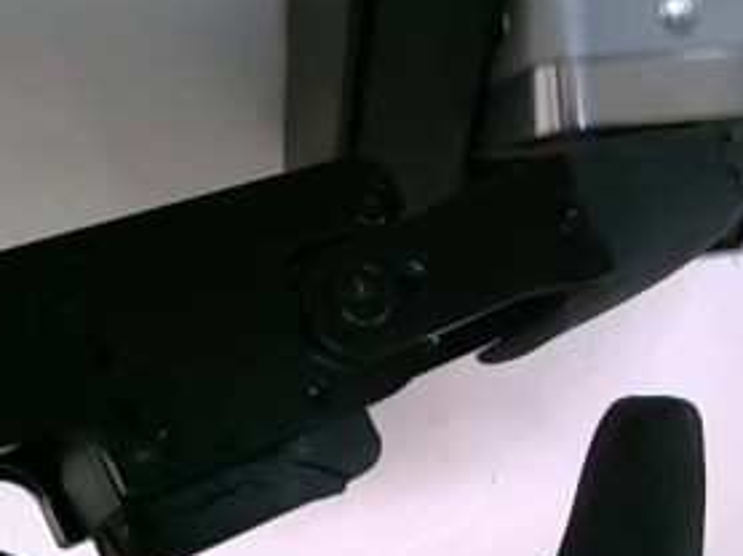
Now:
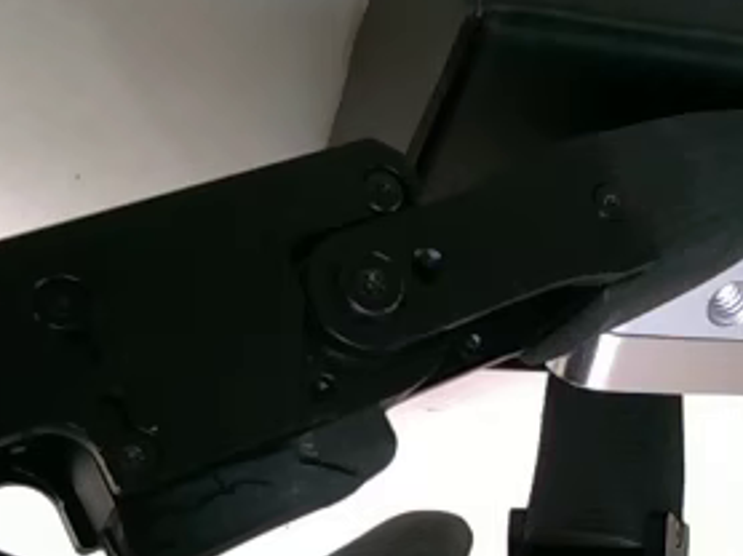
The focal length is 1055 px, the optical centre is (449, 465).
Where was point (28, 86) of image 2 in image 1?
[4, 107]
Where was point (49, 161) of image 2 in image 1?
[34, 188]
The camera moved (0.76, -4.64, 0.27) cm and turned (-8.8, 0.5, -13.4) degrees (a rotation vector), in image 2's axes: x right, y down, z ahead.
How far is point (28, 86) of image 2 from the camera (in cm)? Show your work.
Same point in image 1: (4, 107)
Lens distortion: small
Without the rotation = (4, 107) rotated by (8.8, -0.5, 13.4) degrees = (82, -191)
Shift in y = -191 − 86 = -277 px
Pixels from centre = -191 − 465 = -656 px
Depth = (focal length × move down − pixels from centre × move ahead) ÷ shift = (1055 × (-4.64) − (-656) × 0.27) ÷ (-277) = (-4895.2 − (-177.12)) ÷ (-277) = -4718.08 ÷ (-277) = 17.0 cm
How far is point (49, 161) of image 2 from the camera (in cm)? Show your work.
Same point in image 1: (34, 188)
Lens distortion: small
Without the rotation = (34, 188) rotated by (8.8, -0.5, 13.4) degrees = (97, -92)
Shift in y = -92 − 161 = -253 px
Pixels from centre = -92 − 465 = -557 px
Depth = (focal length × move down − pixels from centre × move ahead) ÷ shift = (1055 × (-4.64) − (-557) × 0.27) ÷ (-253) = (-4895.2 − (-150.39)) ÷ (-253) = -4744.81 ÷ (-253) = 18.8 cm
